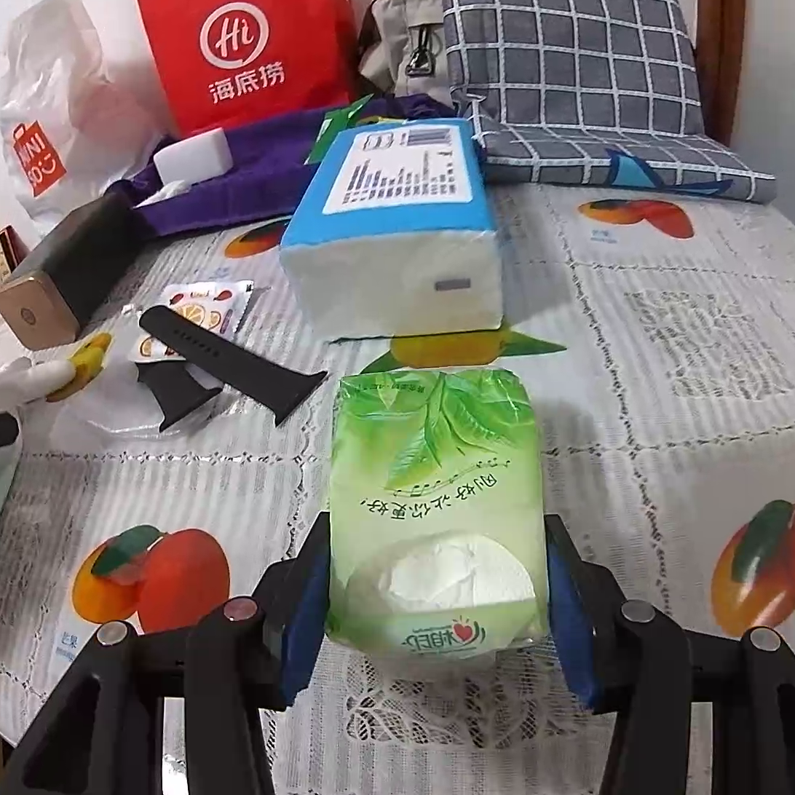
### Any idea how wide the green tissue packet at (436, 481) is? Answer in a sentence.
A gripper closing on the green tissue packet at (436, 481) needs an opening of about 51 mm.

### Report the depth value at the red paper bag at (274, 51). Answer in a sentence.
From the lens, the red paper bag at (274, 51) is about 350 mm away.

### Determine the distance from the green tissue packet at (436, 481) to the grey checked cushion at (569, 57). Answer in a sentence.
The distance from the green tissue packet at (436, 481) to the grey checked cushion at (569, 57) is 436 mm.

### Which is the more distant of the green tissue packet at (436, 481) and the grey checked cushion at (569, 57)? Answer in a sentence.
Between the green tissue packet at (436, 481) and the grey checked cushion at (569, 57), the object deeper in the scene is the grey checked cushion.

